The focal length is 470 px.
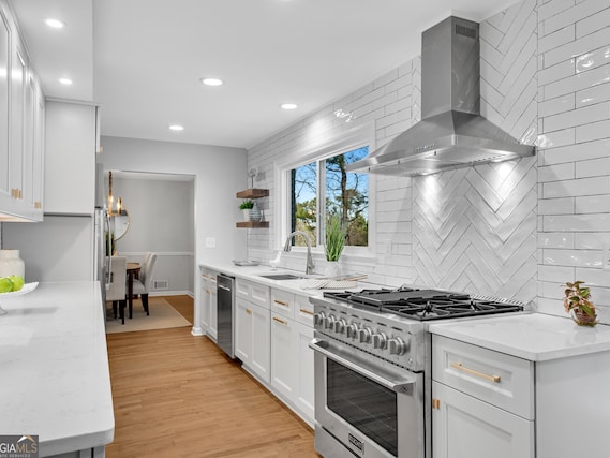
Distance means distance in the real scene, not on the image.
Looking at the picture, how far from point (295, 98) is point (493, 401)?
2.98 m

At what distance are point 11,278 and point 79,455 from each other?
5.58ft

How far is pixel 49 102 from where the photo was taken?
3.48 meters

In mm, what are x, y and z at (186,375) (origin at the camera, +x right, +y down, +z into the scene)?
(-1049, 1296, 4140)

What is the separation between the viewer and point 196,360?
15.2 ft

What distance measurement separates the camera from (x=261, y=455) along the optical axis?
2.67 metres

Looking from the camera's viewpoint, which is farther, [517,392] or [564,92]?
[564,92]

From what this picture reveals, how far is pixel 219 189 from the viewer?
5965 mm

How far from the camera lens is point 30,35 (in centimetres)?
229

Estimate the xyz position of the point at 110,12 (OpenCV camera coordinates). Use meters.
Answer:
(-1.01, -1.13, 2.46)

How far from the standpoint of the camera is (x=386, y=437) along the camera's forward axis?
2.09 m

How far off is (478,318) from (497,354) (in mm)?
445

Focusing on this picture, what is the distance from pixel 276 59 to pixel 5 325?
2.19 metres

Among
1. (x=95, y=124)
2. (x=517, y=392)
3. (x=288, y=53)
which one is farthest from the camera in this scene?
(x=95, y=124)

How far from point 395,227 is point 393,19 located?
4.26ft

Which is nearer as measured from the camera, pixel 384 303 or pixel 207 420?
pixel 384 303

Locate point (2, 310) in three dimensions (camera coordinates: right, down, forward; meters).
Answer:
(-1.38, 0.37, 2.16)

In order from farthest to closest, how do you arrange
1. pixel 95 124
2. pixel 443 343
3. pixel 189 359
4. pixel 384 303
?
1. pixel 189 359
2. pixel 95 124
3. pixel 384 303
4. pixel 443 343

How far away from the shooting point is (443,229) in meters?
2.74

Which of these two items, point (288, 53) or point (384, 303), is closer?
point (384, 303)

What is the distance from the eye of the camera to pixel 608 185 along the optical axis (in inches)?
74.1

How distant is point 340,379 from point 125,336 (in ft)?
13.3

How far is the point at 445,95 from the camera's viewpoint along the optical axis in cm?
247
